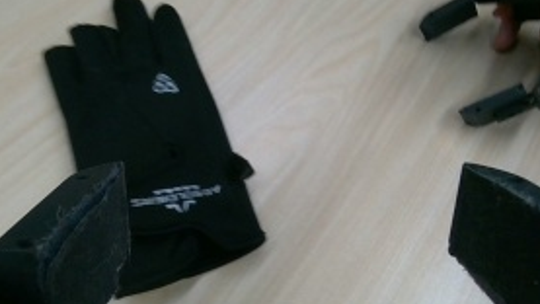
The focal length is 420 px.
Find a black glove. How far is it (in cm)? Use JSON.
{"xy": [137, 104], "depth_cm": 25.6}
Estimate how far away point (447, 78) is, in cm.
31.9
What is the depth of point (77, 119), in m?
0.25
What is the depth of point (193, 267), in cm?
22.7
